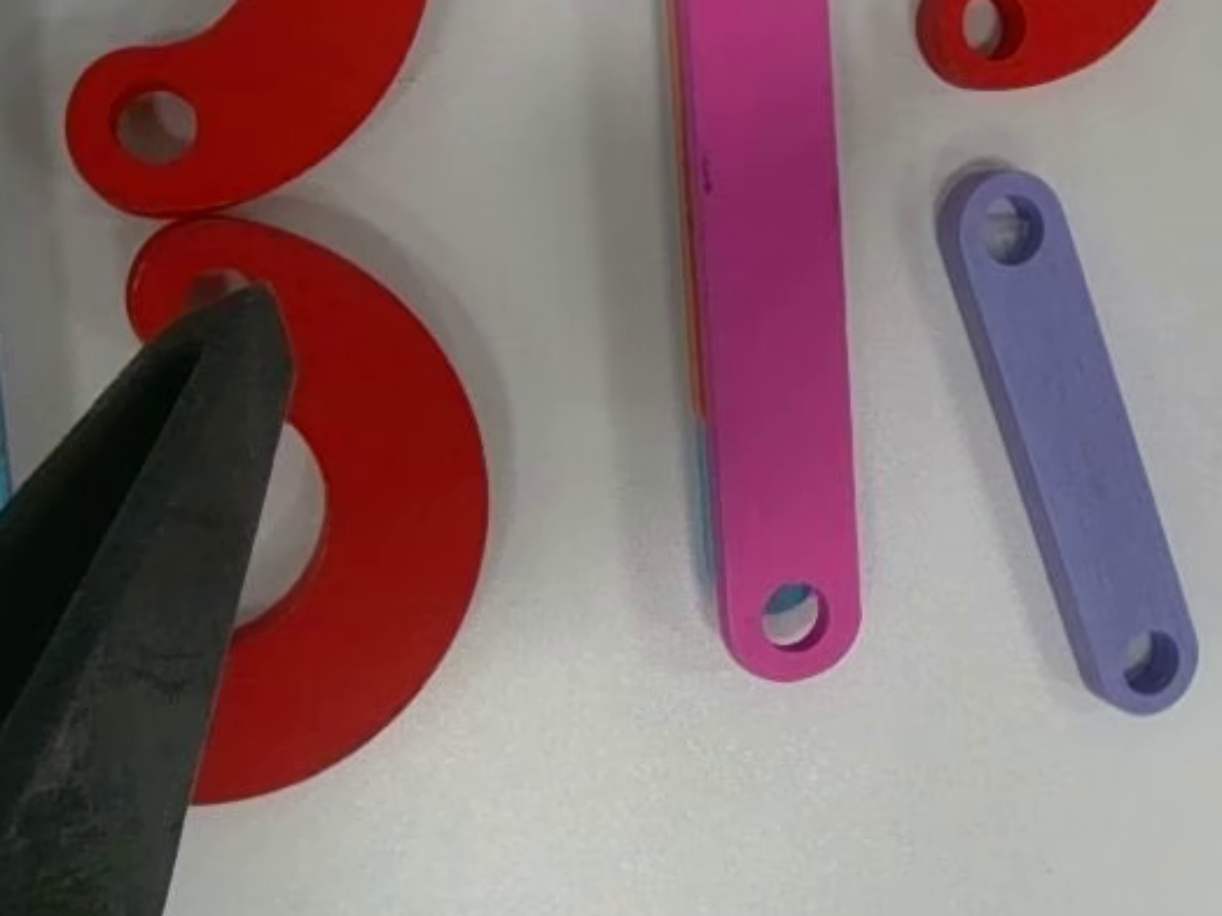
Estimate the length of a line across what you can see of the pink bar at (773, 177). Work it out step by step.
Actual size ≈ 2.1 cm
Edge pixels: (684, 183), (838, 173)
Size in the image = sqrt((838 - 684)^2 + (183 - 173)^2) = 154 px
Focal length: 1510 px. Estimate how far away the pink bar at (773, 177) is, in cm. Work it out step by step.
Distance from the camera = focal length * actual size / size in the image = 1510 * 2.1 / 154 = 20.6 cm
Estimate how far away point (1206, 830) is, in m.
0.247
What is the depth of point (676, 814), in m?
0.214
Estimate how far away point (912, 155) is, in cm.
21.7
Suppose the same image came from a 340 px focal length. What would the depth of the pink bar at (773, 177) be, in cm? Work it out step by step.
Distance from the camera = focal length * actual size / size in the image = 340 * 2.1 / 154 = 4.6 cm
